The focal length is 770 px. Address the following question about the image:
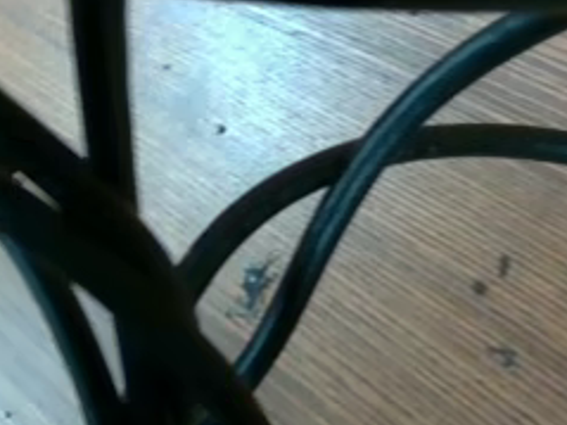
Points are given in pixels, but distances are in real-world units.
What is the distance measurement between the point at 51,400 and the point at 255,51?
0.536 ft

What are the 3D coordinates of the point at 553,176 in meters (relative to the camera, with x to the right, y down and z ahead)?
(0.081, -0.011, 0.254)

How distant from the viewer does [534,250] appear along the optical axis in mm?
252

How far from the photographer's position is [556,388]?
243mm

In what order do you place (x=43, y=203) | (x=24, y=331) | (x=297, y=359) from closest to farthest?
(x=43, y=203) → (x=297, y=359) → (x=24, y=331)

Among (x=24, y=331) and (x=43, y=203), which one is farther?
(x=24, y=331)

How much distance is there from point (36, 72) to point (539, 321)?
0.232 m

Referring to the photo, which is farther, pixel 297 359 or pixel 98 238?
pixel 297 359

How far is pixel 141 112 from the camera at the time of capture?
1.033 feet

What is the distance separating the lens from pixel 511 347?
0.249 metres

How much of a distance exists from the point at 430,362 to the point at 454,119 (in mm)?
79

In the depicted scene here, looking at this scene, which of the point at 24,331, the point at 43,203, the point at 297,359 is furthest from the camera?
the point at 24,331

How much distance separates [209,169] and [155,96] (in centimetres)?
4.2

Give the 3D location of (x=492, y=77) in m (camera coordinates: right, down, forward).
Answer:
(0.066, -0.044, 0.266)

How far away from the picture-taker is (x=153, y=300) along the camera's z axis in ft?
0.267

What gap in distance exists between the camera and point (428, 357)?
257mm

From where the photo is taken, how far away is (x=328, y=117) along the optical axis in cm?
28.4

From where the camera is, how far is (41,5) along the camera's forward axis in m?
0.346

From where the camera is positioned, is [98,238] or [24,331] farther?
[24,331]

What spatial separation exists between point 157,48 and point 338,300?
0.129 metres

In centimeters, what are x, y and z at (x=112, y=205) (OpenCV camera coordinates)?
(-1.8, -0.1, 7.8)

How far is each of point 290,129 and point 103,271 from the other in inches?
8.45

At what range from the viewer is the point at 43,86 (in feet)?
1.106
